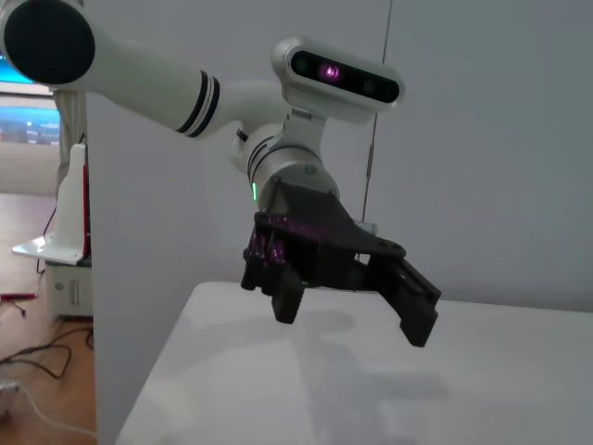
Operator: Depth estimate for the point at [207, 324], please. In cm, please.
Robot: 61.6
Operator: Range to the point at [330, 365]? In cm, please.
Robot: 56.4
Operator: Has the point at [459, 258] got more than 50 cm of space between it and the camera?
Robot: yes
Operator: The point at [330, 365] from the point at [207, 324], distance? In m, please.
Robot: 0.146
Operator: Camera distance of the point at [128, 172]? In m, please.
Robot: 0.721
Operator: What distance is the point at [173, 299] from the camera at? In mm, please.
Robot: 782
